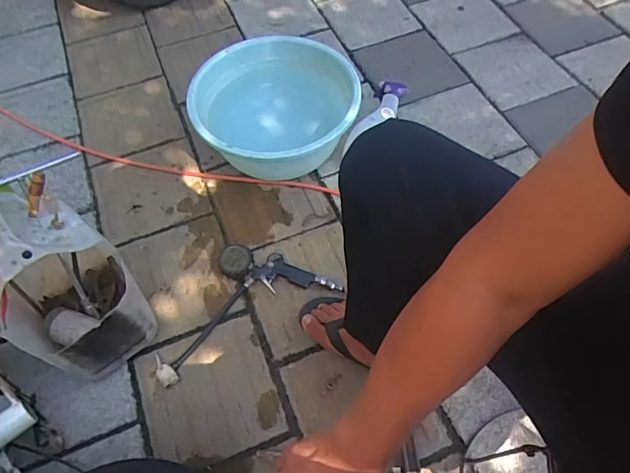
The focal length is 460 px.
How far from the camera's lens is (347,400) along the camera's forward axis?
81.7cm

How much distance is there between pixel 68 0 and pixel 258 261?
1.01 meters

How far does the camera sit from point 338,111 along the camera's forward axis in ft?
3.54

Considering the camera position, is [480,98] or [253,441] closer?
[253,441]

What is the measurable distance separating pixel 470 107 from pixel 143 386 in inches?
37.89

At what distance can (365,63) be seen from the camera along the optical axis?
118.8 cm

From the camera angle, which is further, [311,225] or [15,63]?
[15,63]

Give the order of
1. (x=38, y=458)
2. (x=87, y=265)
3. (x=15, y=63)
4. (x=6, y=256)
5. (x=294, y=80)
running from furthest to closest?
(x=15, y=63) > (x=294, y=80) > (x=87, y=265) > (x=38, y=458) > (x=6, y=256)

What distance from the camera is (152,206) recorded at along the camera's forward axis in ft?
3.32

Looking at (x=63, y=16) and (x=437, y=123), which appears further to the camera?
(x=63, y=16)

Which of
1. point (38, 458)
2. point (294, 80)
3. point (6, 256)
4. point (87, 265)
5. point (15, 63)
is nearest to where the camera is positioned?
point (6, 256)

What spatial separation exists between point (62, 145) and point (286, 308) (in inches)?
27.09

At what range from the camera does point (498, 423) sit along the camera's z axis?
787 millimetres

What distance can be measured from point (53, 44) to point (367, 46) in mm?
874

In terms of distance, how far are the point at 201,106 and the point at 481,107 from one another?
0.67 m

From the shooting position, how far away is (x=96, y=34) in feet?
4.16

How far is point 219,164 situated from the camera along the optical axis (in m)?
1.06

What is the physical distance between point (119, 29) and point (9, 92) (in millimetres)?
325

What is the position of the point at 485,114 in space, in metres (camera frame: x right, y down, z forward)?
(0.417, -0.299, 1.117)

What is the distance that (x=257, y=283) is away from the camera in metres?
0.92

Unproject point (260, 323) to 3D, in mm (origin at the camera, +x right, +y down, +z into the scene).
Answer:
(-107, 169, 892)

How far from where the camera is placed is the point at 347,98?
1.07 metres

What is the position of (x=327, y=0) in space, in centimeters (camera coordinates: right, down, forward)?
(3.7, -66.8, 129.5)
